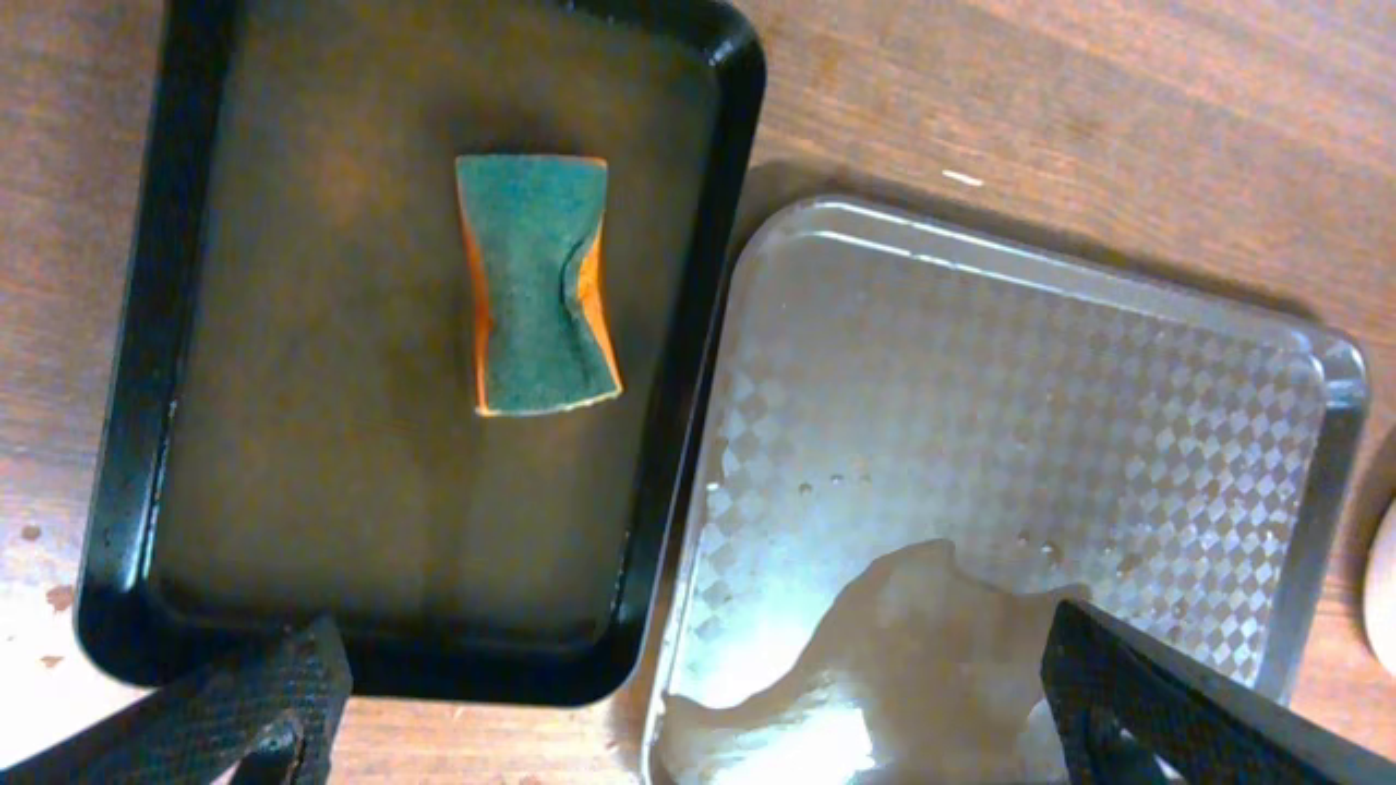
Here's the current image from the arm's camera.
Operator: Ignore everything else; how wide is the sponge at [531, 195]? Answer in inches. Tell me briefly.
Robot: About 1.8 inches.
